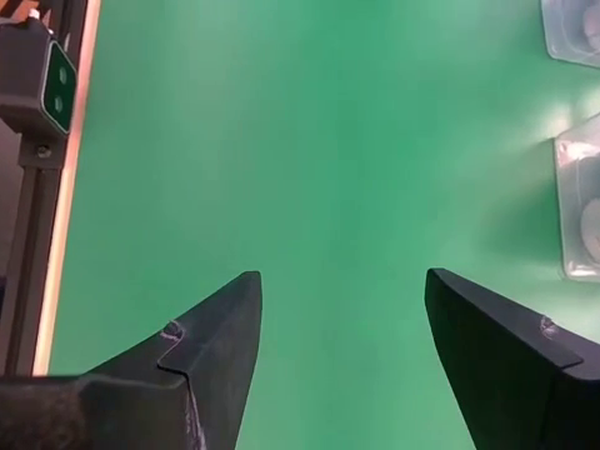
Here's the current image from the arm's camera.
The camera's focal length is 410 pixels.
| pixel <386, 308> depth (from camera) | 0.306 m. |
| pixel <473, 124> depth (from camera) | 0.359 m. |
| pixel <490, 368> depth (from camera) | 0.079 m. |
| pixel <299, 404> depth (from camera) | 0.274 m. |
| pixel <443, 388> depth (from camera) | 0.308 m. |
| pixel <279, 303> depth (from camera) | 0.283 m. |
